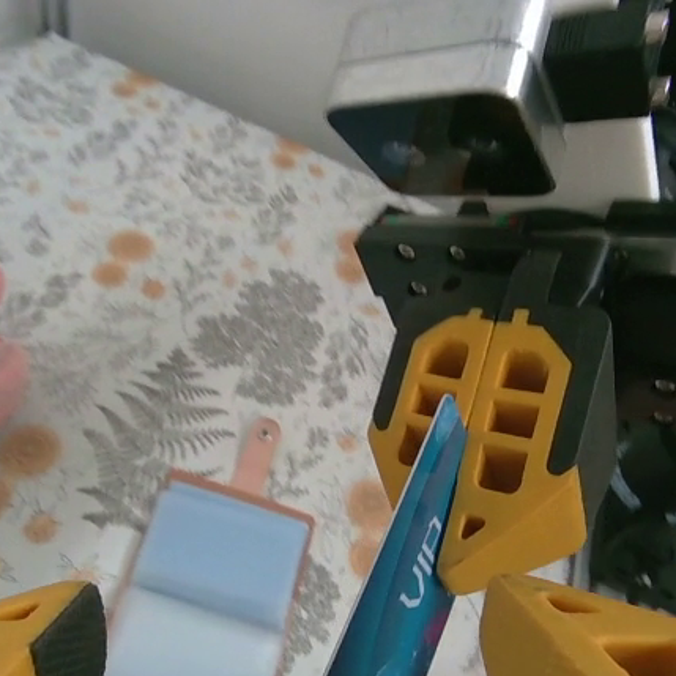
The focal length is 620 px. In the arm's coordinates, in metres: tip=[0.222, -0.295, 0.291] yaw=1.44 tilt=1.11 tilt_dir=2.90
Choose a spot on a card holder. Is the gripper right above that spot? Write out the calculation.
Card holder: at (205, 555)
Where the gripper would land: below the picture
Error right in the picture ≈ 0.005 m
Error up in the picture ≈ 0.114 m
Picture right, in the arm's axes = (cos(yaw), sin(yaw)) = (cos(1.44), sin(1.44)) = (0.130, 0.991)
Picture up, in the arm's axes = (-sin(yaw), cos(yaw)) = (-0.991, 0.130)
Move = error right × picture right + error up × picture up = 0.005 × (0.130, 0.991) + 0.114 × (-0.991, 0.130) = (-0.112, 0.020) m
New position = tip + move = (0.222, -0.295) + (-0.112, 0.020) = (0.110, -0.275) m
Length of the move = √((-0.112)² + 0.020²) = 0.114 m
Lined up (within 0.02 m)? 0.114 ≥ 0.02, so no
